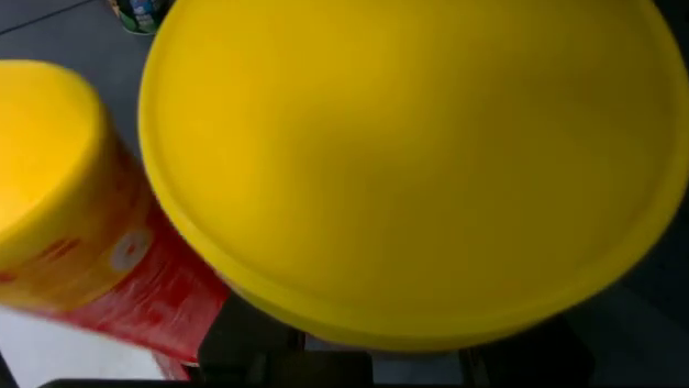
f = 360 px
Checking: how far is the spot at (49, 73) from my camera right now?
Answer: 9.7 cm
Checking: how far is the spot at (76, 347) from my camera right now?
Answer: 28.3 cm
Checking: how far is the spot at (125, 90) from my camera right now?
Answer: 40.7 cm
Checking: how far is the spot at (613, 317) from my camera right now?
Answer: 28.8 cm
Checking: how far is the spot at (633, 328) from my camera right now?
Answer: 28.4 cm
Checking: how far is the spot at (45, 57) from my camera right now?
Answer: 43.4 cm
